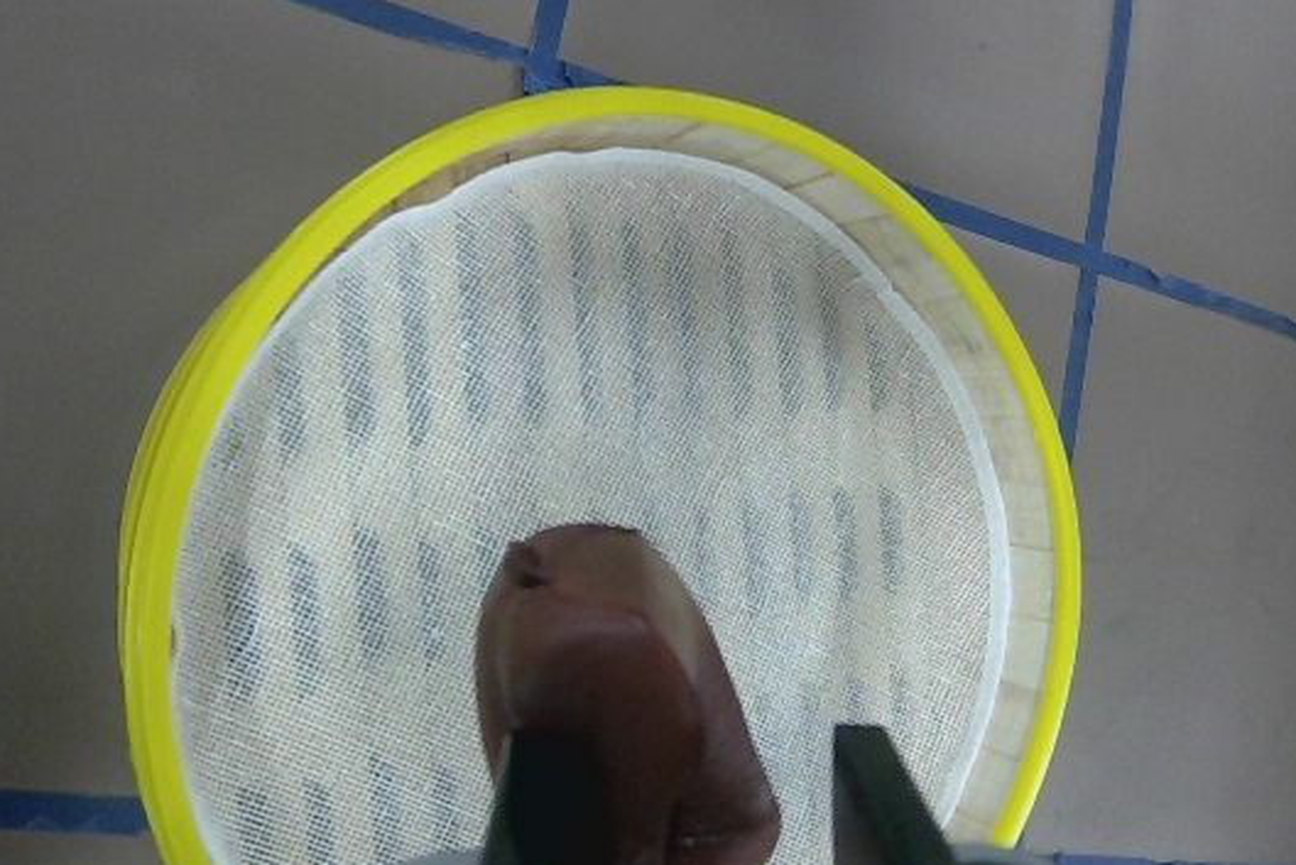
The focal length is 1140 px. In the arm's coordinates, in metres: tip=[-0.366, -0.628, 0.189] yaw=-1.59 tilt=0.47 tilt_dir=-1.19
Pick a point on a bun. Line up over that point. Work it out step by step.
Bun: pixel (618, 697)
Going straight down, the gripper lands at: (697, 801)
Offset right in the picture ≈ -0.016 m
Offset up in the picture ≈ 0.018 m
Picture right, in the arm's axes = (cos(yaw), sin(yaw)) = (cos(-1.59), sin(-1.59)) = (-0.019, -1.000)
Picture up, in the arm's axes = (-sin(yaw), cos(yaw)) = (1.000, -0.019)
Move = offset right · picture right + offset up · picture up = -0.016 · (-0.019, -1.000) + 0.018 · (1.000, -0.019) = (0.018, 0.016) m
Target = tip + move = (-0.366, -0.628) + (0.018, 0.016) = (-0.348, -0.612) m
Length of the move = √(0.018² + 0.016²) = 0.024 m
Lined up before moving (within 0.02 m)? 0.024 ≥ 0.02, so no
